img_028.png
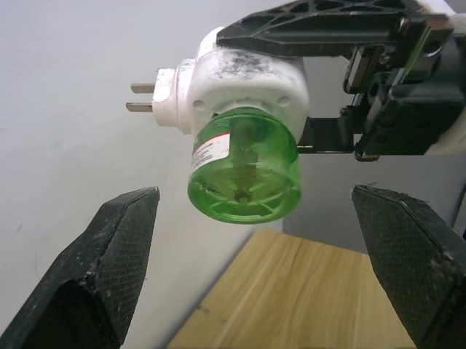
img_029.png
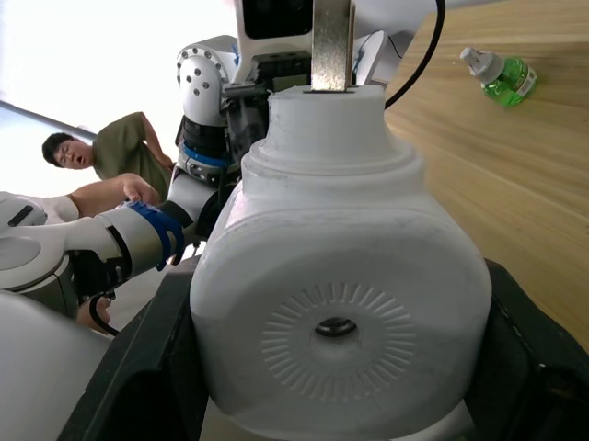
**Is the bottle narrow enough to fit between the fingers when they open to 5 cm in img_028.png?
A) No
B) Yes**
B

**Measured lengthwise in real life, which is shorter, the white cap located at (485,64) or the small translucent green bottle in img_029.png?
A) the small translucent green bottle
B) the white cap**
B

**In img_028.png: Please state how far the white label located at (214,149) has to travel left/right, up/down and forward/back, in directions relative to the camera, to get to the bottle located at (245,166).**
right: 1.0 cm, down: 0.6 cm, back: 0.4 cm

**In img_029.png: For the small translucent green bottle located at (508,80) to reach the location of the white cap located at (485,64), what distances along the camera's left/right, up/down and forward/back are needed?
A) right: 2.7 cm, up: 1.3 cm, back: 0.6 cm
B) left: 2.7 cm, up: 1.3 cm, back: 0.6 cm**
B

